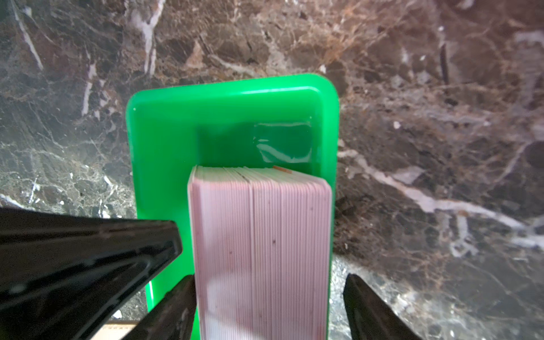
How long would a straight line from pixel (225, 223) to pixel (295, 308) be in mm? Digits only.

43

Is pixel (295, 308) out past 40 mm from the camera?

Yes.

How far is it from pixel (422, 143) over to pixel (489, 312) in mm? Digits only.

89

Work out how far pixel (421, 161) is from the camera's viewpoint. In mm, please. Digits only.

96

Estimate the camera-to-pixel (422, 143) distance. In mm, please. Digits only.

95

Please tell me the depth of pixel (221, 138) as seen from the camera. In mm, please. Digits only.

121

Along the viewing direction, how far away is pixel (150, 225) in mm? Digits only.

83

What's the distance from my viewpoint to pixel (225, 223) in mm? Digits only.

77

